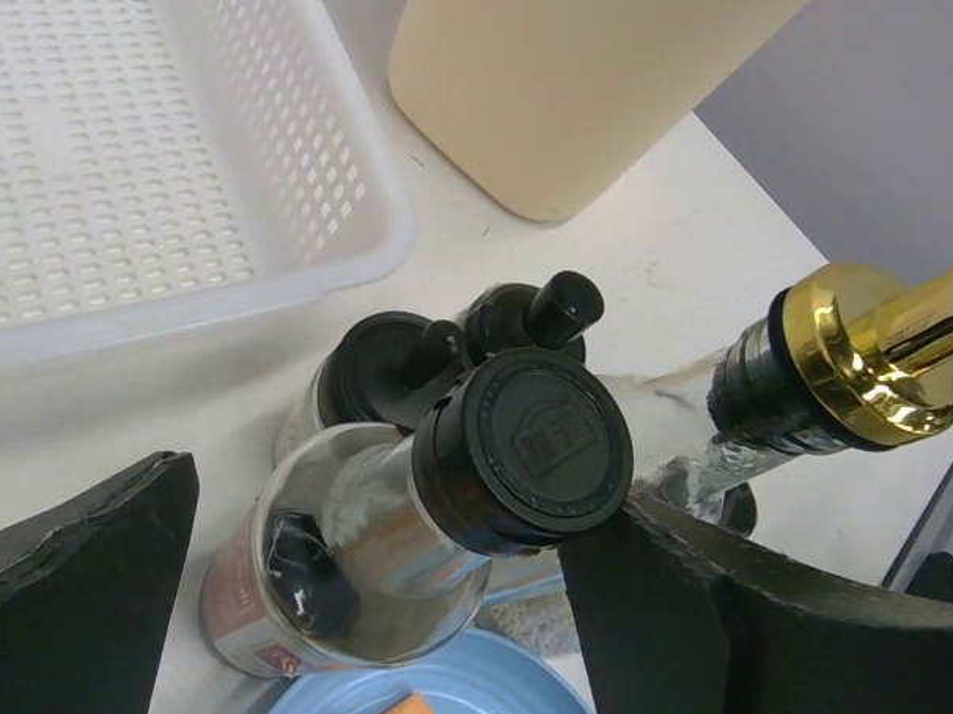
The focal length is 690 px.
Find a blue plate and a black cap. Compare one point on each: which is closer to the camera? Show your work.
Blue plate: at (507, 706), depth ≈ 33.0 cm
Black cap: at (521, 447), depth ≈ 10.3 cm
Comparison: 10.3 < 33.0
Answer: black cap
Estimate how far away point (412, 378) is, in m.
0.26
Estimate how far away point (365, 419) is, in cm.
25.7
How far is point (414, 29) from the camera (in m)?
0.43
